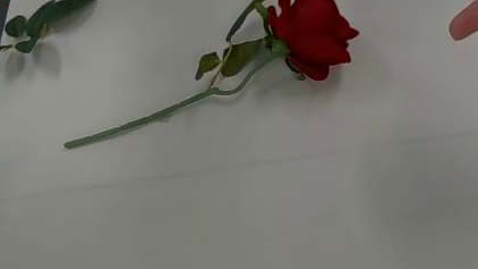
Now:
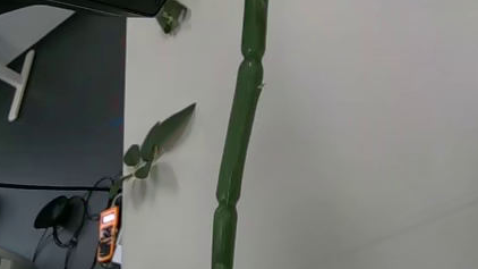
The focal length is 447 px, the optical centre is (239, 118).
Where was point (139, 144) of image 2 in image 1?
[27, 17]
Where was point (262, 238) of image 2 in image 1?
[135, 140]
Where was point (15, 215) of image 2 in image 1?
out of view
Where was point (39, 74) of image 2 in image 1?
out of view
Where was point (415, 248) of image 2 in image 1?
[270, 177]
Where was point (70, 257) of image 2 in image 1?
out of view
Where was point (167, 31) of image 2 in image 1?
out of view
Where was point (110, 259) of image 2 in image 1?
out of view
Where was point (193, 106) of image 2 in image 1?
out of view
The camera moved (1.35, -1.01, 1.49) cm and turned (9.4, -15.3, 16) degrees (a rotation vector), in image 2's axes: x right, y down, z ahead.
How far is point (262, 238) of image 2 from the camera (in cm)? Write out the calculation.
In image 1: (135, 140)
Lens distortion: small
Without the rotation = (135, 140) rotated by (-9.4, 15.3, -16) degrees = (274, 224)
Shift in y = 224 − 238 = -14 px
Pixels from centre = 224 − 118 = 106 px
Depth = (focal length × move down − pixels from centre × move ahead) ÷ shift = (447 × (-1.01) − 106 × 1.49) ÷ (-14) = (-451.47 − 157.94) ÷ (-14) = -609.41 ÷ (-14) = 43.5 cm
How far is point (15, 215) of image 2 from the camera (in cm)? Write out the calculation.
In image 1: out of view, so can't triangulate
Depth ≈ 230.4 cm
